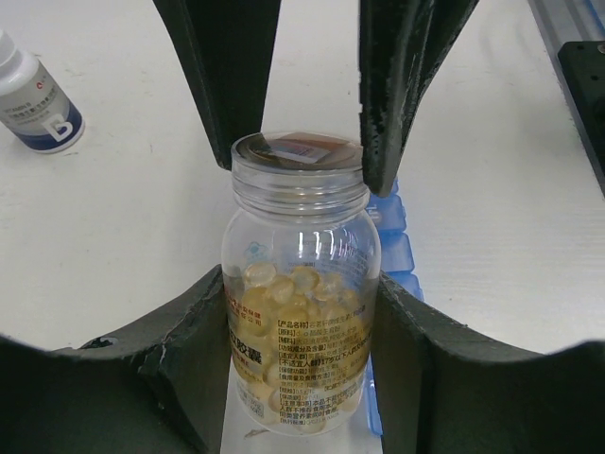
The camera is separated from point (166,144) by 0.308 metres.
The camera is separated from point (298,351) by 0.108 metres.
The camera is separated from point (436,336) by 0.079 metres.
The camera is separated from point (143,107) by 0.329 metres.
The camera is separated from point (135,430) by 0.064 metres.
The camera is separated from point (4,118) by 0.273 metres.
